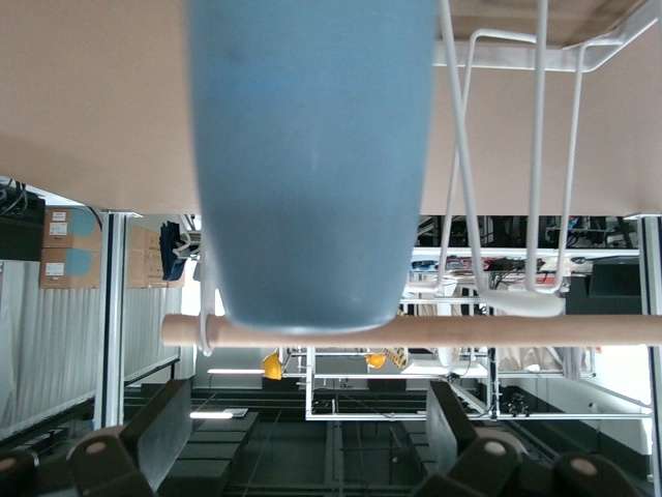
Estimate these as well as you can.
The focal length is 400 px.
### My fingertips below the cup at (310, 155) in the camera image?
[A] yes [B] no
A

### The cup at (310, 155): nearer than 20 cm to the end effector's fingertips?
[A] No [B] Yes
B

